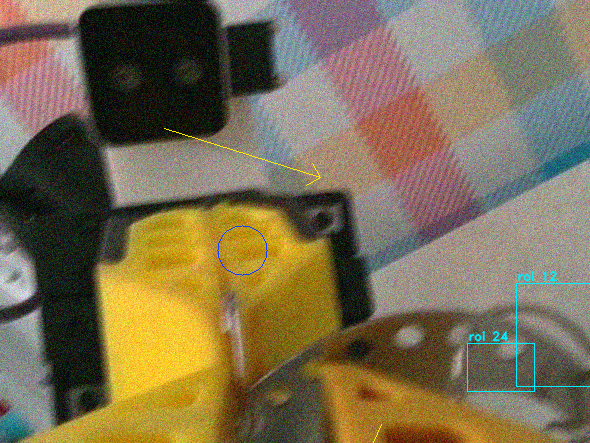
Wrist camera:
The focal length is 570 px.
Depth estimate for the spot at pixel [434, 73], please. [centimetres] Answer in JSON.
{"answer_cm": 68.3}

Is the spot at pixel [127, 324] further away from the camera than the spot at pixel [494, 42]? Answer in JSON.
{"answer": false}

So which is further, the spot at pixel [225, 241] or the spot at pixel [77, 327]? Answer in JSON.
{"answer": "spot at pixel [77, 327]"}

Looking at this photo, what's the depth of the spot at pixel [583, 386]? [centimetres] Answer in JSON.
{"answer_cm": 11.0}

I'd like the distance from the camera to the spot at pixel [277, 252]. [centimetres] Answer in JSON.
{"answer_cm": 12.6}

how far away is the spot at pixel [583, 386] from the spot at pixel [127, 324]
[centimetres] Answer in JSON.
{"answer_cm": 8.5}

